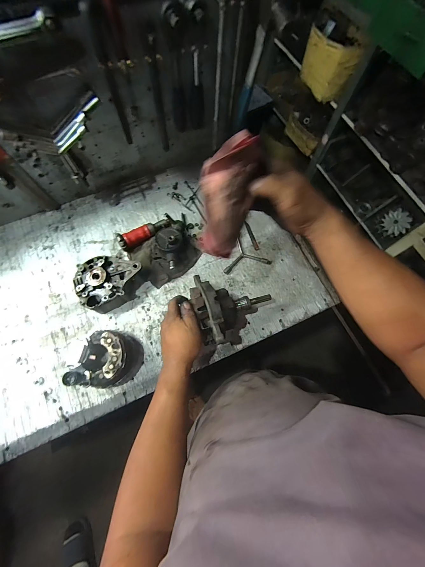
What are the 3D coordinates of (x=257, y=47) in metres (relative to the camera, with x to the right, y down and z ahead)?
(0.085, -0.448, 0.464)

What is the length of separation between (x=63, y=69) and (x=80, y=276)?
0.395 metres

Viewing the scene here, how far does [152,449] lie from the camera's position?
1.219 ft

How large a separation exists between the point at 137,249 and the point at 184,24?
463 mm

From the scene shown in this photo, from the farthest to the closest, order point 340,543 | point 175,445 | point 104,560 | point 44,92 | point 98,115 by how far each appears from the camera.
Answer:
1. point 98,115
2. point 44,92
3. point 175,445
4. point 104,560
5. point 340,543

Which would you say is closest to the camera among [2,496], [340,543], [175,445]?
[340,543]

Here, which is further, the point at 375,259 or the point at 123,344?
the point at 123,344

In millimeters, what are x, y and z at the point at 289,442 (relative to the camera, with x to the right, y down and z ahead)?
(81, 168, 259)

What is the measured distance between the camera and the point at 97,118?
55.5cm

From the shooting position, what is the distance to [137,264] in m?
0.586

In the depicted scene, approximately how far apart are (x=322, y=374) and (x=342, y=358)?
16.9 centimetres

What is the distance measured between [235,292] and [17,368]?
544 millimetres

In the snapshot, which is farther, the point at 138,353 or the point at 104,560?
the point at 138,353

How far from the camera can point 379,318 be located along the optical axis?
34.5 cm

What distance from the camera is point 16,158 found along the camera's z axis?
554mm

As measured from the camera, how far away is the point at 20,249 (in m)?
0.673

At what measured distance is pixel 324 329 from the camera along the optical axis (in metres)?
1.475

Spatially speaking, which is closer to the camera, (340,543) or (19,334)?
(340,543)

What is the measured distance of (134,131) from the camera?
611 mm

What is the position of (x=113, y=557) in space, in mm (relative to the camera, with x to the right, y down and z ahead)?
(-112, 311, 278)

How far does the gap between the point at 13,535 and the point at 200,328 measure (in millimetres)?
1506

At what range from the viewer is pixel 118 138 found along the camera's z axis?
61.1 centimetres

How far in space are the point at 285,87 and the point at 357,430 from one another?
186.4cm
